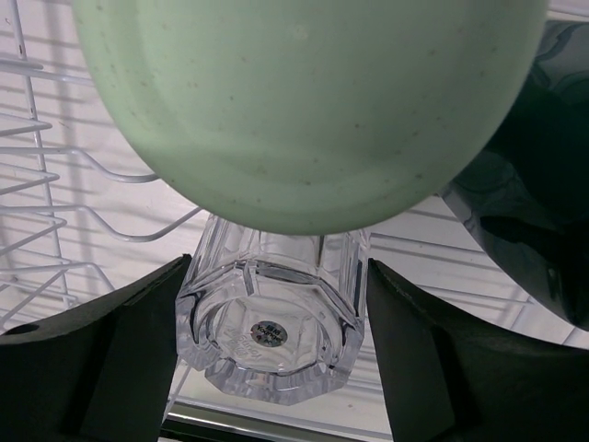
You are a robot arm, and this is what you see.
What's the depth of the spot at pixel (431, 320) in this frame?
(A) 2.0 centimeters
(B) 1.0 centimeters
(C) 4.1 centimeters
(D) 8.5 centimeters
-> (D)
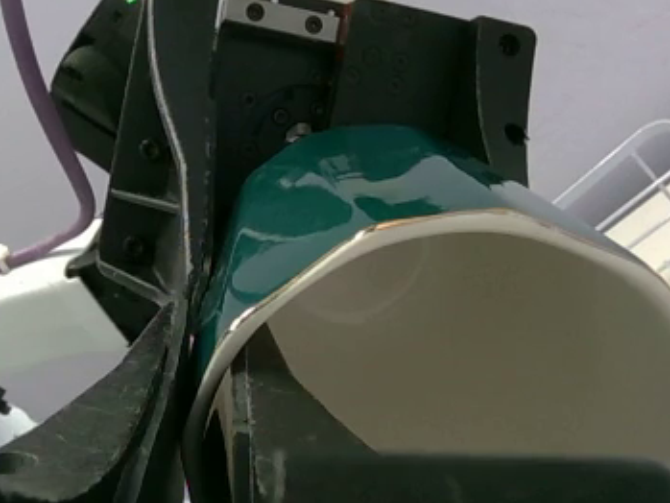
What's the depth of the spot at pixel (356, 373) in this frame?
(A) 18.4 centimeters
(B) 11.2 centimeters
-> (A)
